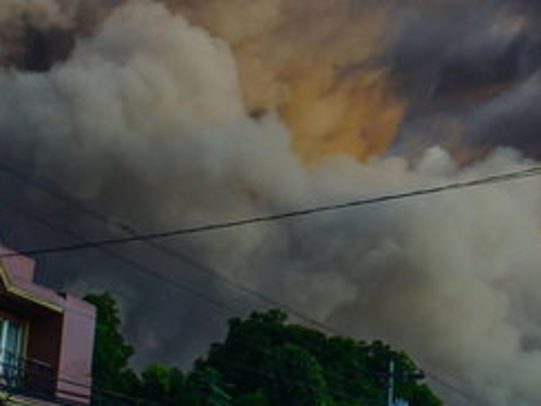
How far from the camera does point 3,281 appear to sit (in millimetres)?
38978

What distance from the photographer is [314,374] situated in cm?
5813

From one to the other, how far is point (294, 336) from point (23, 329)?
2839 centimetres

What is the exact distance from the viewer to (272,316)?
66.8 m

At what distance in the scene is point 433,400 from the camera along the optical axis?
259ft

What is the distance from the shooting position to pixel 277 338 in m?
65.7

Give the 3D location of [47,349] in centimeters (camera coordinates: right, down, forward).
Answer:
(-743, 495, 4223)

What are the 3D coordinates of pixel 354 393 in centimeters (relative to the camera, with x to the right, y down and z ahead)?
(512, 1133, 7099)

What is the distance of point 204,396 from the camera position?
5187 centimetres

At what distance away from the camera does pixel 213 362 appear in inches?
2504

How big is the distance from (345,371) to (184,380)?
20.2 m

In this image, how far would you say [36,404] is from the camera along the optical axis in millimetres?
39650

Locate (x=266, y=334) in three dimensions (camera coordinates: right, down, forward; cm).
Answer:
(-8, 712, 6554)

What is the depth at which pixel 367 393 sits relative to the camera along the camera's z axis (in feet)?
235
